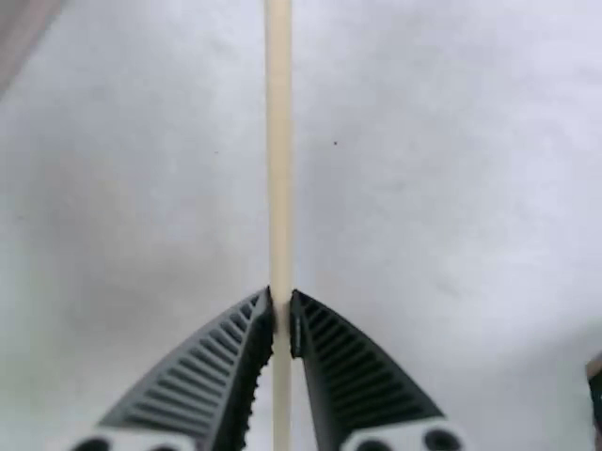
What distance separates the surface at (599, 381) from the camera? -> 0.192 m
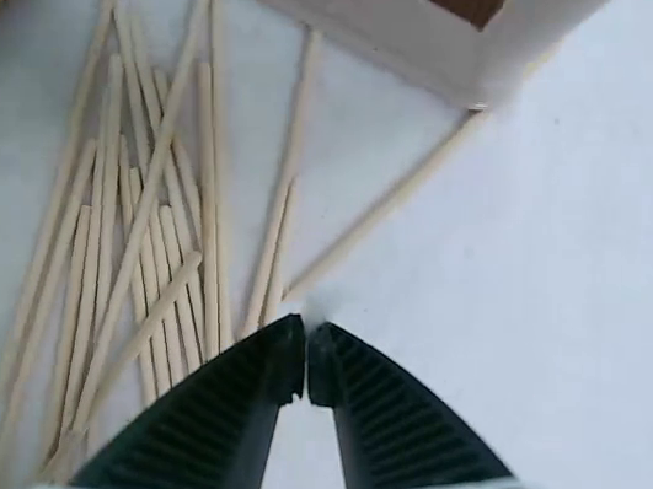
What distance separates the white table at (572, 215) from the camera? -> 0.243 m
